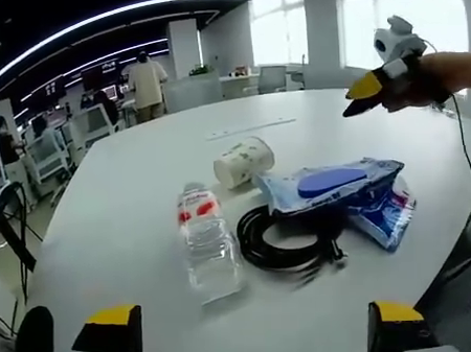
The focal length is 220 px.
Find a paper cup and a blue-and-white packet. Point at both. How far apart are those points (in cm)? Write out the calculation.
Paper cup: pixel (249, 159), depth: about 33.5 cm
Blue-and-white packet: pixel (279, 190), depth: about 29.5 cm
Gap across the image: about 6.7 cm
Depth gap = 33.5 - 29.5 = 4.0 cm
Total distance = sqrt(gap across the image^2 + depth gap^2) = sqrt(6.7^2 + 4.0^2) = 7.8 cm
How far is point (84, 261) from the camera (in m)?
0.249
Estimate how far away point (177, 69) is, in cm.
455.3
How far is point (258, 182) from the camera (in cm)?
31.5
